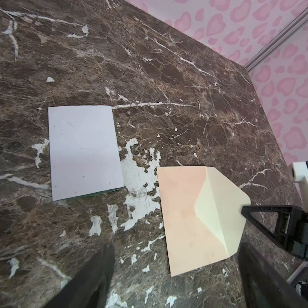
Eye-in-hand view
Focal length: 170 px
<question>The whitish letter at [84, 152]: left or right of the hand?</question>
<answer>left</answer>
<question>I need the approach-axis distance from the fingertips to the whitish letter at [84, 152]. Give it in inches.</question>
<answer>6.2</answer>
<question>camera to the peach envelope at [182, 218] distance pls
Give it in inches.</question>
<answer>11.9</answer>
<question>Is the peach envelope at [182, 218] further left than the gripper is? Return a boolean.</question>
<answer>false</answer>
